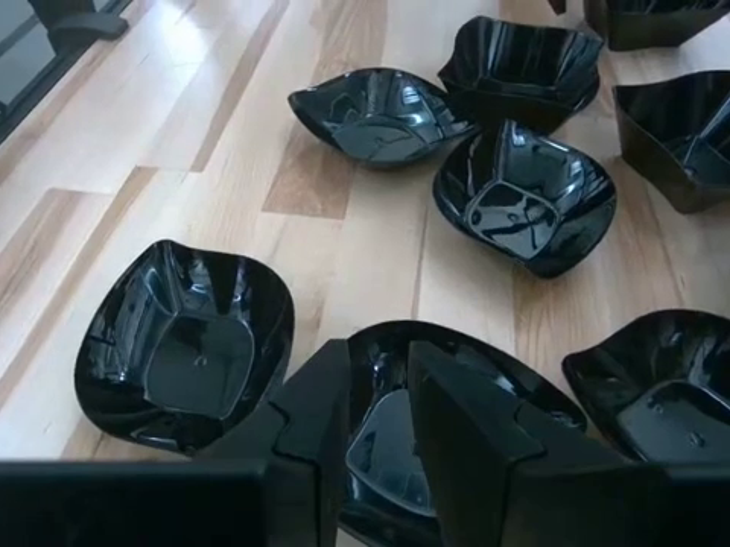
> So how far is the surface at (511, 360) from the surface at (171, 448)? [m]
0.129 meters
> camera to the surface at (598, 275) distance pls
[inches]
9.9 inches
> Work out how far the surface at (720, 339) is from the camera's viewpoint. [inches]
7.8 inches
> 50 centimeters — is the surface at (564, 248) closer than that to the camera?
Yes
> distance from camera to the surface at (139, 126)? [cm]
30.9 centimeters
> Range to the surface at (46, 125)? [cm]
30.5 centimeters
